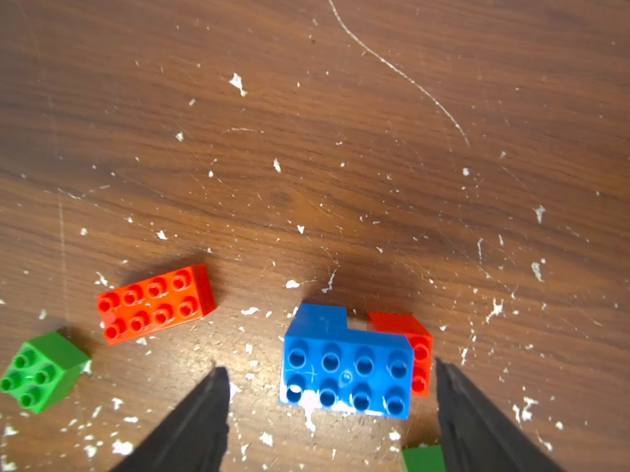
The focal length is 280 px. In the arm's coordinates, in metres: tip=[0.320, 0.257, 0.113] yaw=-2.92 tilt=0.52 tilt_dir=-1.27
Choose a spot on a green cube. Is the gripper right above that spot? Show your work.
Green cube: pixel (44, 369)
Spot straight below the gripper: (329, 344)
Error right in the picture ≈ -0.179 m
Error up in the picture ≈ -0.029 m
Picture right, in the arm's axes = (cos(yaw), sin(yaw)) = (cos(-2.92), sin(-2.92)) = (-0.976, -0.220)
Picture up, in the arm's axes = (-sin(yaw), cos(yaw)) = (0.220, -0.976)
Move = error right × picture right + error up × picture up = -0.179 × (-0.976, -0.220) + (-0.029) × (0.220, -0.976) = (0.168, 0.068) m
Goal = tip + move = (0.320, 0.257) + (0.168, 0.068) = (0.488, 0.325) m
Distance to move = √(0.168² + 0.068²) = 0.181 m
Lined up (within 0.02 m)? 0.181 ≥ 0.02, so no
